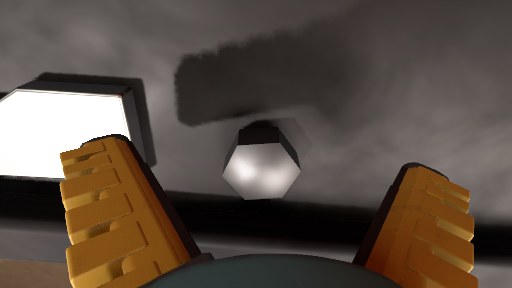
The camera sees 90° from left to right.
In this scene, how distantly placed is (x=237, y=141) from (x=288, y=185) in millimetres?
38

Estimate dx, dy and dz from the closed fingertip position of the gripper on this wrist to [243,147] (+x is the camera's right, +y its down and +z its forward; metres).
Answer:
(-0.011, -0.013, 0.016)

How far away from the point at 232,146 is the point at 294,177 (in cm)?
3.9

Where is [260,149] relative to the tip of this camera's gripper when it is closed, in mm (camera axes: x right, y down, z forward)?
(-2, -12, 16)

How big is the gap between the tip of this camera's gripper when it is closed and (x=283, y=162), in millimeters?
21

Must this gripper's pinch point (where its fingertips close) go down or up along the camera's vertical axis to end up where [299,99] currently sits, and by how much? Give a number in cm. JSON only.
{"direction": "up", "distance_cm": 3.9}

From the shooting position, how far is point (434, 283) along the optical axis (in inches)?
2.44

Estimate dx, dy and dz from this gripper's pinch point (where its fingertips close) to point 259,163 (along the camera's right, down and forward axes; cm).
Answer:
(-0.3, -0.5, 1.5)

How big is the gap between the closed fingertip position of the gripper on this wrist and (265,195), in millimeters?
31

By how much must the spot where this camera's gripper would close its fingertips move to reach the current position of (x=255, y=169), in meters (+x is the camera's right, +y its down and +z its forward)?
(-0.005, -0.001, 0.017)

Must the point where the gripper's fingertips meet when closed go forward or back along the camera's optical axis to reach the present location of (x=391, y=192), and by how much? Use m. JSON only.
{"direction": "back", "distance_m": 0.024}

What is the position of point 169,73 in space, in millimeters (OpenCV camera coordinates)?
(-44, -36, 132)

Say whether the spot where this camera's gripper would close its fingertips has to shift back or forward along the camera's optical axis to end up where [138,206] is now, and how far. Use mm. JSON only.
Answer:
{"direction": "back", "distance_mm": 45}

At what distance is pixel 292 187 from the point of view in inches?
6.77

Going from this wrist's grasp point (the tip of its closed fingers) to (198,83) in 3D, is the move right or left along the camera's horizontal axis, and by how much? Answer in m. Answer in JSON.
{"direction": "left", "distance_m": 0.034}

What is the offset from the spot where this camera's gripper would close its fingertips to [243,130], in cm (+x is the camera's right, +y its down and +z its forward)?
(-1.2, -2.2, 3.0)

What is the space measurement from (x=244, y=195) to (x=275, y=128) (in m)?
0.042

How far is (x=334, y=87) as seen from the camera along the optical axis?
0.445ft

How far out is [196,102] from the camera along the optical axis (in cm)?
14.1

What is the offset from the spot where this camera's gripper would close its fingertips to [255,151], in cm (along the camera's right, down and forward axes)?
(-0.5, -1.1, 1.6)
